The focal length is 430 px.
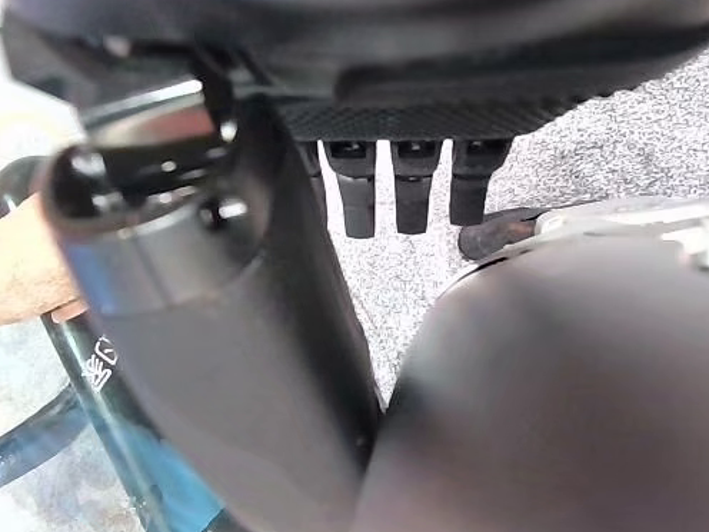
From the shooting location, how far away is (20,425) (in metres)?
0.490

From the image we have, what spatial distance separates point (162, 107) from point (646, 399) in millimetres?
93

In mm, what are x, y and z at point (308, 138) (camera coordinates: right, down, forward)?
(-9, -26, 86)

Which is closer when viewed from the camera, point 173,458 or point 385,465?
point 385,465

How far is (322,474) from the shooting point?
0.250ft

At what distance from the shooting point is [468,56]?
51 mm

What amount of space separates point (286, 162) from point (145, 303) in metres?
0.025

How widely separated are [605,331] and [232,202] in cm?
8.6

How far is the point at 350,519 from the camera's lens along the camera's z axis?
8.5 cm

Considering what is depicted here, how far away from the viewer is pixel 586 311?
102 mm

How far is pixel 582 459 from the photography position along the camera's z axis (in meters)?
0.074

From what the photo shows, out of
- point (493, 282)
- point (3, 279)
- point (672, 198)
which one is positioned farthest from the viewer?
point (672, 198)

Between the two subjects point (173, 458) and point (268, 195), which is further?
point (173, 458)

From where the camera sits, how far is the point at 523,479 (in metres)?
0.075

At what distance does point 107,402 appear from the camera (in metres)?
0.383

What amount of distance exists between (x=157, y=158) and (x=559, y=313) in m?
0.092

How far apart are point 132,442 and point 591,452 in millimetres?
413

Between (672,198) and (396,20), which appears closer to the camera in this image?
(396,20)

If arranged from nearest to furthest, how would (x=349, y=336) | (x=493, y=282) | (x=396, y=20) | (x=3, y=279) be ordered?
(x=396, y=20)
(x=349, y=336)
(x=493, y=282)
(x=3, y=279)

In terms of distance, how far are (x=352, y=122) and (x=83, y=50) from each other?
4.1 centimetres

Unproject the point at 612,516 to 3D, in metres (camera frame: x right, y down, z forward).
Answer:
(0.040, 0.039, 0.066)

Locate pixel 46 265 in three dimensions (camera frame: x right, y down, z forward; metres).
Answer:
(-0.216, -0.001, 0.315)

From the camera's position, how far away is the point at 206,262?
50 mm
